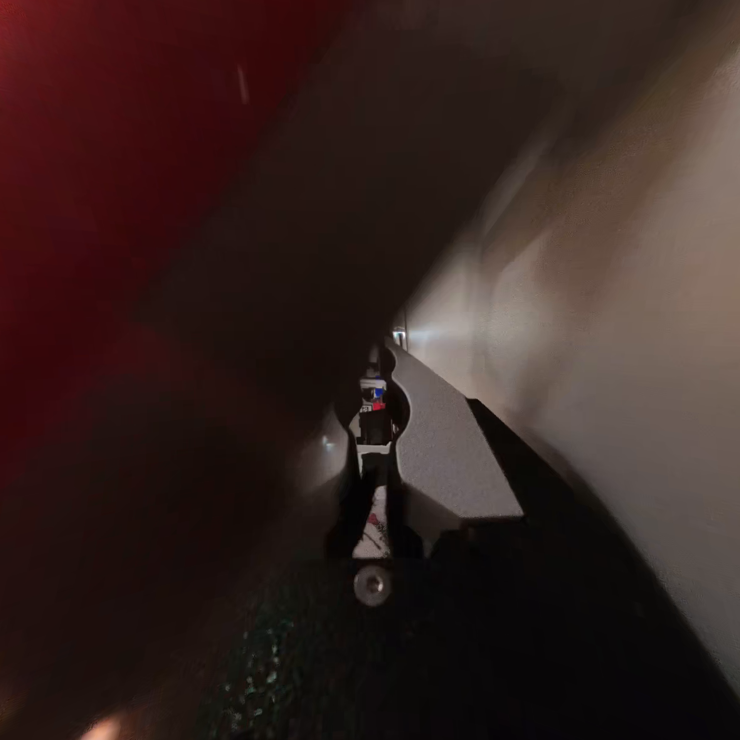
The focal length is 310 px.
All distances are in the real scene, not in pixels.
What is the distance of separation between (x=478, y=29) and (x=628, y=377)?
0.239 feet

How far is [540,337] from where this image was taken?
0.302ft

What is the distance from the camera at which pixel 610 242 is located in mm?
64

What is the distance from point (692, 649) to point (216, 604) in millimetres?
75

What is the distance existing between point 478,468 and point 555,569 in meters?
0.023

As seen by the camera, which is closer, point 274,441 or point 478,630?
point 478,630

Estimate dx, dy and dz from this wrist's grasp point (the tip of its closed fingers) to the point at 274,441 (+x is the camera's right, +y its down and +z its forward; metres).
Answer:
(-0.022, 0.031, -0.083)

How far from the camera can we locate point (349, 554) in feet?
0.252

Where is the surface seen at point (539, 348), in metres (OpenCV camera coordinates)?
(0.050, -0.006, 0.092)

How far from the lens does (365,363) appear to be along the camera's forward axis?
3.08 inches

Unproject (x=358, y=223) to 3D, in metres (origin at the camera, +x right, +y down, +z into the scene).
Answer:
(-0.002, -0.031, 0.065)

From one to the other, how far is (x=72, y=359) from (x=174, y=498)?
0.030 metres

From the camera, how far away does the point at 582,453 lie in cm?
7.5

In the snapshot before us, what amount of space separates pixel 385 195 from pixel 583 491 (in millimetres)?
83

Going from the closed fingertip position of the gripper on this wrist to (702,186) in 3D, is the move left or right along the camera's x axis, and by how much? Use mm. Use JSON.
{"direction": "right", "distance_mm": 49}

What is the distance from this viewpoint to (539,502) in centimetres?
6.6

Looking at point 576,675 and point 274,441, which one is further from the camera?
point 274,441

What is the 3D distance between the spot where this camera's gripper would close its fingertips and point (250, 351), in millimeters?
93

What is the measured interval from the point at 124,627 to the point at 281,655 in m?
0.027

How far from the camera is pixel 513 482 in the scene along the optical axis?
2.78 inches

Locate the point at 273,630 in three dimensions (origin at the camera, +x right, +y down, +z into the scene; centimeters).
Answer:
(-1.4, 3.7, 4.5)

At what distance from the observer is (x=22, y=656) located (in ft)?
0.157

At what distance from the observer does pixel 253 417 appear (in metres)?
0.067

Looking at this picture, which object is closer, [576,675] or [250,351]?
[576,675]

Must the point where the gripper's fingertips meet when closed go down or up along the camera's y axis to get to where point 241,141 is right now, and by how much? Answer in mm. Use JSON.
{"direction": "up", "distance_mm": 25}
